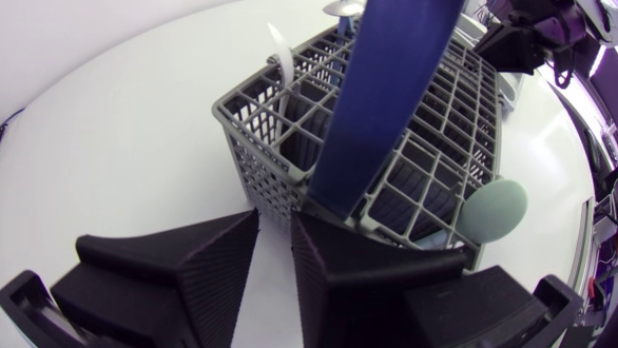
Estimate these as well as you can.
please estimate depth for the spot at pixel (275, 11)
40.9 cm

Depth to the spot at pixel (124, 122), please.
23.8 cm

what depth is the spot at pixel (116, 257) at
3.5 cm

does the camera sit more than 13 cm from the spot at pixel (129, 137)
yes

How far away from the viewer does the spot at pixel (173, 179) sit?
21.2 cm

